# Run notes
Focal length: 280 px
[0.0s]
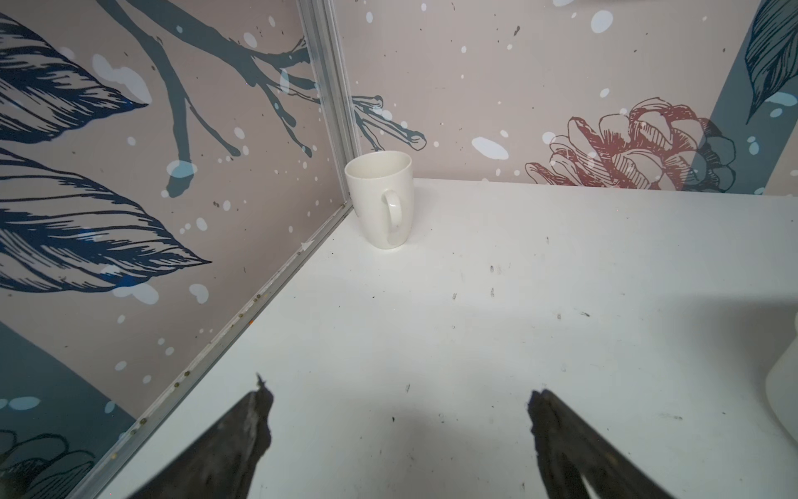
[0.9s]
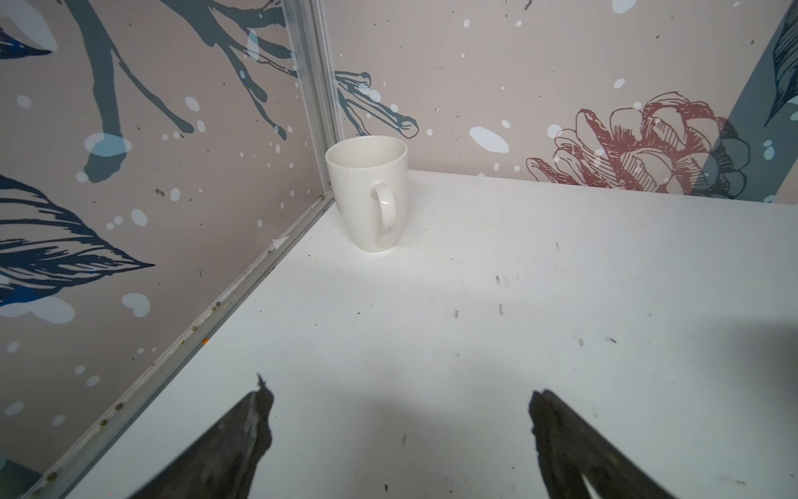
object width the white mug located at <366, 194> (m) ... 0.075
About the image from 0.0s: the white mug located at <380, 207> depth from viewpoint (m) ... 0.322
